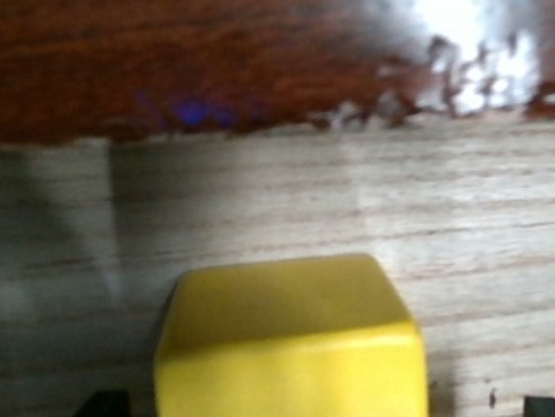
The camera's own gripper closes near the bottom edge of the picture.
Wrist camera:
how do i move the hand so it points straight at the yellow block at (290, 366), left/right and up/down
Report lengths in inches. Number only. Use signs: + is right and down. [-0.2, -1.1]
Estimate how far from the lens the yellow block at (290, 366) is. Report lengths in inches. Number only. 4.8
